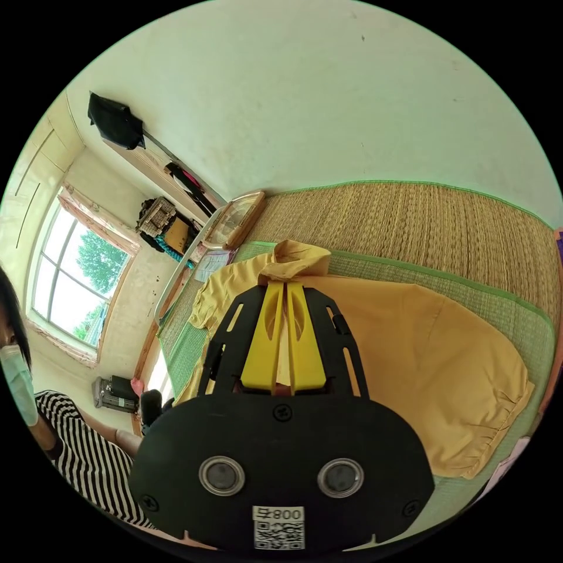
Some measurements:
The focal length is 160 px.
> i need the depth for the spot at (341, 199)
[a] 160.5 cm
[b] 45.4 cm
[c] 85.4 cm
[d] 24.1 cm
b
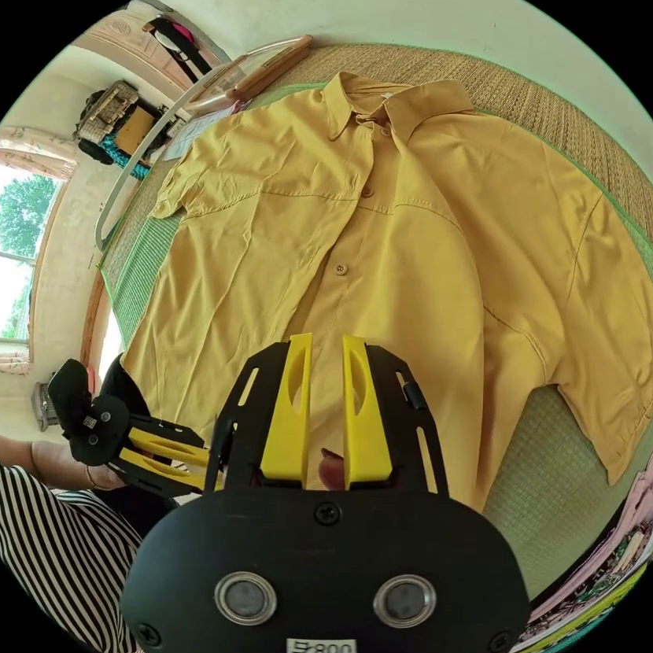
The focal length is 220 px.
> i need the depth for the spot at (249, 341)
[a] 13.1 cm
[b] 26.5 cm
b
